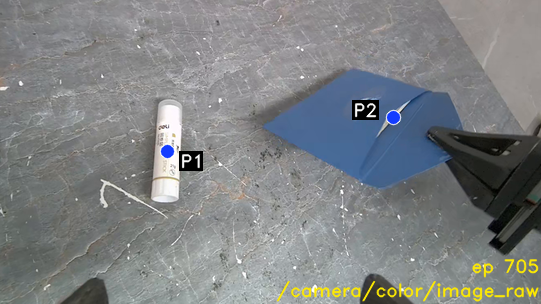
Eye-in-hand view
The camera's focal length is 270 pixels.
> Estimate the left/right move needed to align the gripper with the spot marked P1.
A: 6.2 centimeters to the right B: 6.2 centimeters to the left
B
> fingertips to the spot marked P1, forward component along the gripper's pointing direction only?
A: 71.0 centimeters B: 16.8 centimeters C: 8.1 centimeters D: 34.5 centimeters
B
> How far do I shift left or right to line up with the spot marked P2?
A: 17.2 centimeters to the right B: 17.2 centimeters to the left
A
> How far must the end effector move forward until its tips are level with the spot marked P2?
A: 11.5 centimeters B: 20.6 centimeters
B
